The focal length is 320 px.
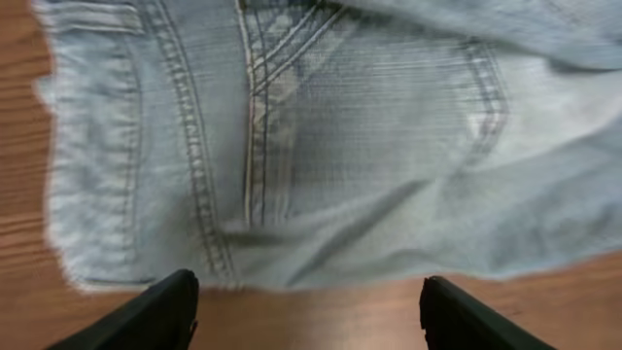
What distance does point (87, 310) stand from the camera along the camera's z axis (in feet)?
0.701

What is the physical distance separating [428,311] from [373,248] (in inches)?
4.52

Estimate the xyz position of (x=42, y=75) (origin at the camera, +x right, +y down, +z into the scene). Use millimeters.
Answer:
(-174, -65, 202)

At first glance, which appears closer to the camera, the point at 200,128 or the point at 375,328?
the point at 200,128

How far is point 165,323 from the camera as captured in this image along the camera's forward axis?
77 millimetres

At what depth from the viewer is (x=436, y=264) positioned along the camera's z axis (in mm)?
208

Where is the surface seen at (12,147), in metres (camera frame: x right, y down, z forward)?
(-0.197, -0.019, 0.205)

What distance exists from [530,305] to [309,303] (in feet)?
0.505

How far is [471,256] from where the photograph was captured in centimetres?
20.8

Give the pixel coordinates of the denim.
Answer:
(321, 146)

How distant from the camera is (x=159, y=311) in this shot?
0.241 feet

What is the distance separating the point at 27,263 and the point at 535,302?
34.8 centimetres

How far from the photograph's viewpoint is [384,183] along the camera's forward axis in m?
0.197

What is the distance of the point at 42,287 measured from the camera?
0.695 ft

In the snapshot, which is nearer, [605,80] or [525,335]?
[525,335]

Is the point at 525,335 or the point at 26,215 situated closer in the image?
the point at 525,335

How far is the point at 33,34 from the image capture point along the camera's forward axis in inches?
7.86

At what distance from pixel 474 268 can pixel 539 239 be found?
0.151ft
